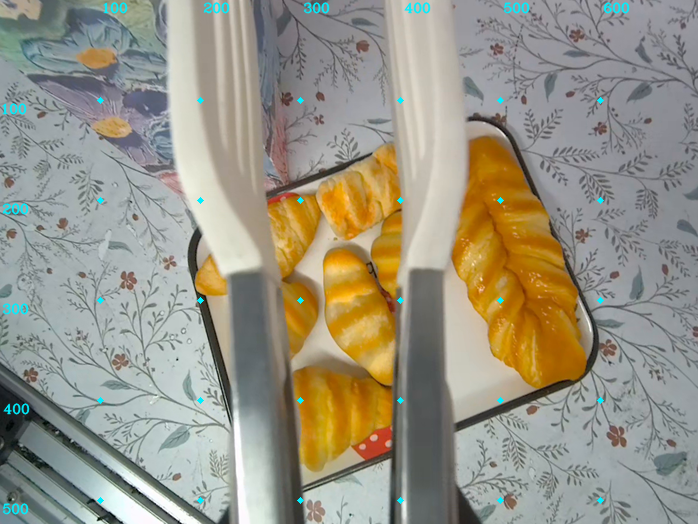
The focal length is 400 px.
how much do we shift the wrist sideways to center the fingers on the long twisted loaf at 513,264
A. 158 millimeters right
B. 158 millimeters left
A
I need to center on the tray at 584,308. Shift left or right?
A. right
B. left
A
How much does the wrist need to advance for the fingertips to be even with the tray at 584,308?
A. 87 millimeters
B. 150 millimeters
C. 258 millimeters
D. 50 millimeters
C
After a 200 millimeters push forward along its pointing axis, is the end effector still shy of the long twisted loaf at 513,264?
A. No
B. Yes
B
